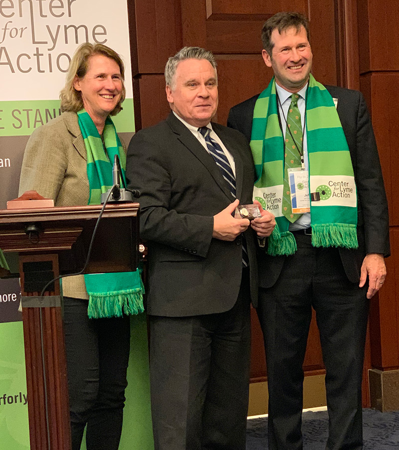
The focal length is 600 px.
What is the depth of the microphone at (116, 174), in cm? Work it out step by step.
Edges: (117, 154), (115, 200)
Real size parallel to the image plane ≈ 12.2 cm
Apparent size = √((117 - 115)² + (200 - 154)²) = 46 px
Distance from the camera = focal length · real size / apparent size = 600 · 12.2 / 46 = 159.1 cm
